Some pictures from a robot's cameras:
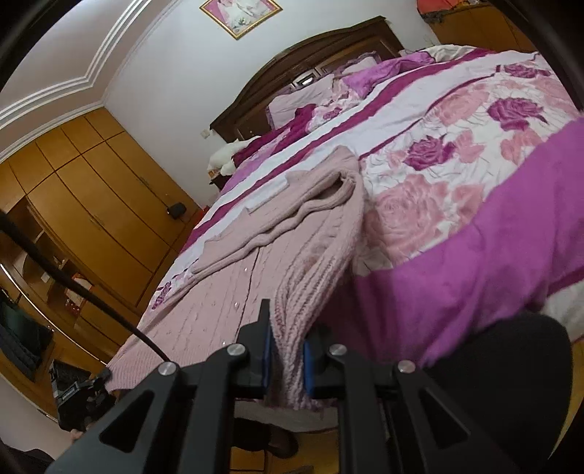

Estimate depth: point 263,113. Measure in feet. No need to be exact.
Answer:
6 feet
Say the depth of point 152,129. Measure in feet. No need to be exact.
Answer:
7 feet
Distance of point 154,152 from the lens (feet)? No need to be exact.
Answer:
7 feet
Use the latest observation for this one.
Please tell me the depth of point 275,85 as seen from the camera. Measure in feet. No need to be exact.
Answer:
5 feet
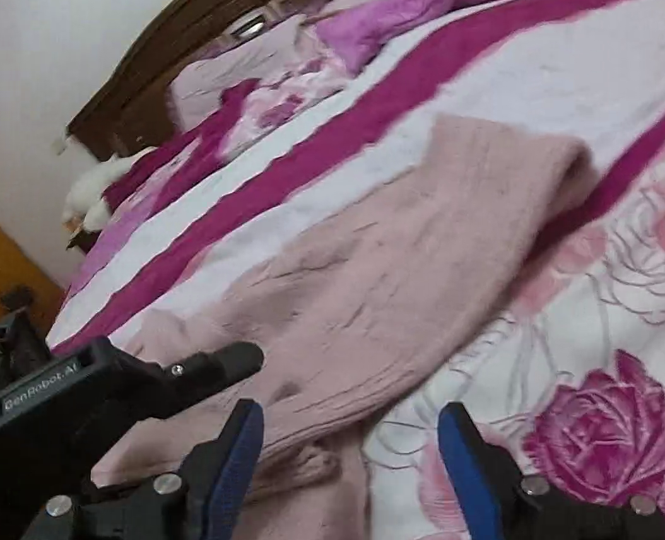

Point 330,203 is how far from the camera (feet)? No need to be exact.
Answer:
1 foot
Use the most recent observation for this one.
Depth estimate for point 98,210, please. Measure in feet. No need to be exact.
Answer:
5 feet
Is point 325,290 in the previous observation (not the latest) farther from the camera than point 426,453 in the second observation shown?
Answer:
no
